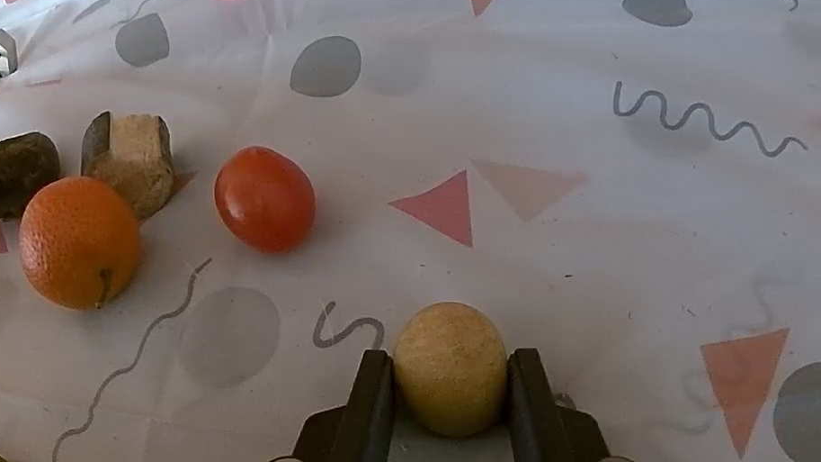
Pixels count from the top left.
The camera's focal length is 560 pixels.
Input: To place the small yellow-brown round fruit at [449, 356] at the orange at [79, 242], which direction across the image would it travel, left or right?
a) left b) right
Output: a
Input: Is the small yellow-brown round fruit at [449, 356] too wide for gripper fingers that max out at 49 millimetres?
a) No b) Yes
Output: a
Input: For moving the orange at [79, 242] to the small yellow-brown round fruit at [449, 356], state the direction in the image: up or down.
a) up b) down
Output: b
